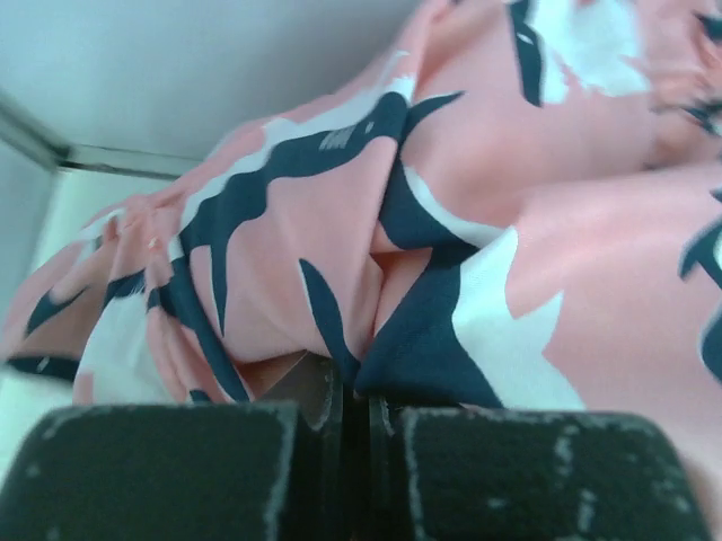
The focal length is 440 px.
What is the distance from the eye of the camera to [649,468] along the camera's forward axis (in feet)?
0.10

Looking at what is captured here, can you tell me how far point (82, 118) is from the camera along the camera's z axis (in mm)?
430

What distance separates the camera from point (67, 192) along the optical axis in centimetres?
47.1

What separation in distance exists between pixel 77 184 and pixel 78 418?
0.54 m

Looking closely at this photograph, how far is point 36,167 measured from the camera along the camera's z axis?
0.47 m

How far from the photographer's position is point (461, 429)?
0.03 m

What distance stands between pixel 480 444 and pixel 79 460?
3.0cm

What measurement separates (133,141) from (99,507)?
0.51 meters

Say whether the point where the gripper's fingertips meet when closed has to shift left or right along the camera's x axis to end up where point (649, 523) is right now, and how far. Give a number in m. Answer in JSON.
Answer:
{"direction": "right", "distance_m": 0.021}

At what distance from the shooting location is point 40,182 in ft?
1.55

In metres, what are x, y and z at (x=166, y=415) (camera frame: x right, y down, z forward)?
(-0.016, 0.011, 0.035)

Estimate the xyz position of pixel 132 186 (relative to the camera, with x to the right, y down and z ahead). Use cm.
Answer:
(-25.0, -9.4, 47.1)

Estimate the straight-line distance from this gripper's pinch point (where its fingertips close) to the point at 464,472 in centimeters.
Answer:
11.8

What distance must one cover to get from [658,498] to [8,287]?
0.57m

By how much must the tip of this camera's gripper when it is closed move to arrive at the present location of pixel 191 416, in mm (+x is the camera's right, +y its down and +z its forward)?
(-12, -6, -115)

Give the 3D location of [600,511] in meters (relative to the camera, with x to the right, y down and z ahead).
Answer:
(0.016, 0.016, 0.030)

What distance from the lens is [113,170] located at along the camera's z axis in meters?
0.48

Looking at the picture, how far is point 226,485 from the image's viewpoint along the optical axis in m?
0.03

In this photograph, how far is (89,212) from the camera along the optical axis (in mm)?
466
